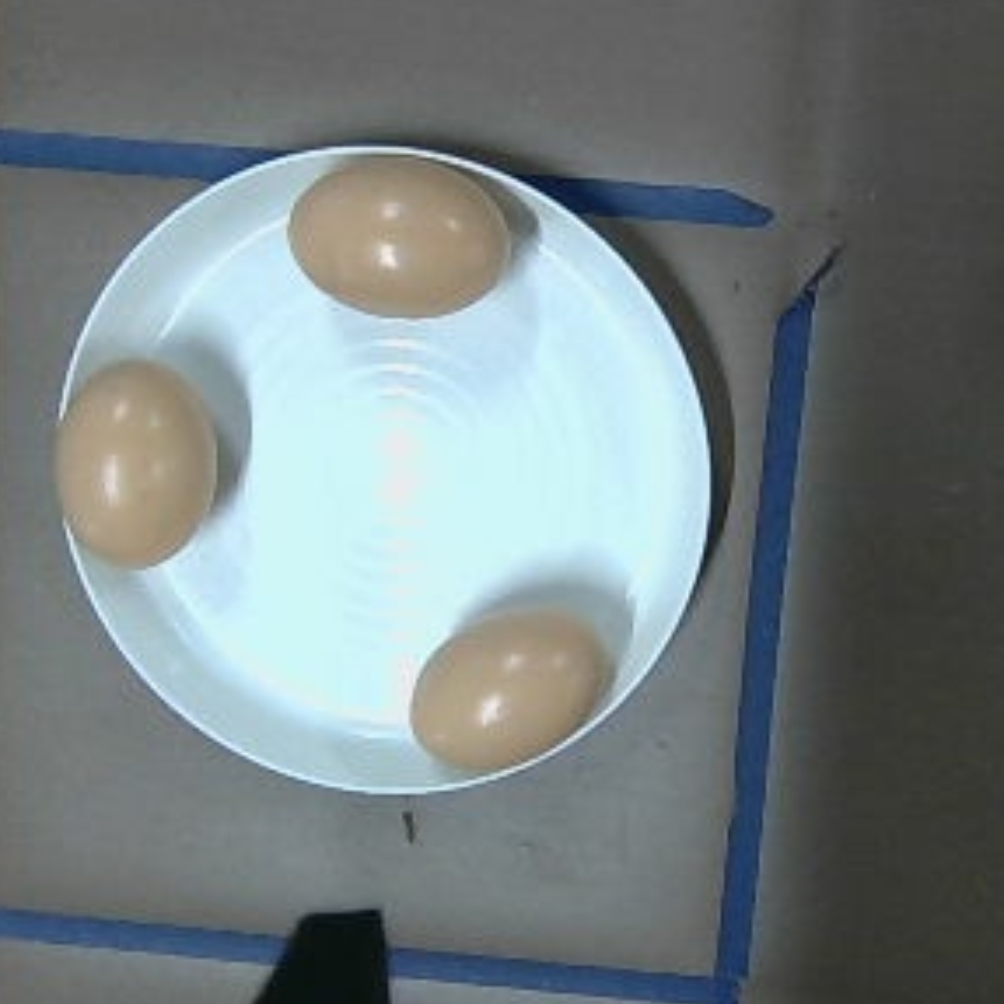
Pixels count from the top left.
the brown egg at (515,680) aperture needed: 0.054 metres
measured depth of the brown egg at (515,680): 0.437 metres
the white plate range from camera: 0.465 metres
